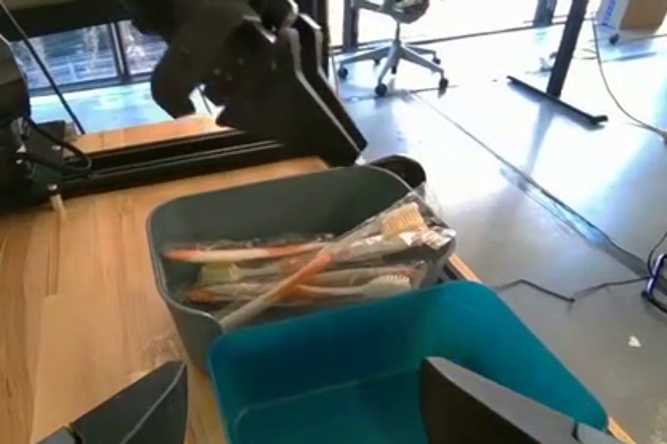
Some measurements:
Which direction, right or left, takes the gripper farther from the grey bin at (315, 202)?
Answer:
Left
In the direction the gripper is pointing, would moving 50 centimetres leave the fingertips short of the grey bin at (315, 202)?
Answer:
No
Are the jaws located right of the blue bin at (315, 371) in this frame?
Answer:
No
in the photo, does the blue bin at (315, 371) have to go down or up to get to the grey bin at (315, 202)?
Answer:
Up
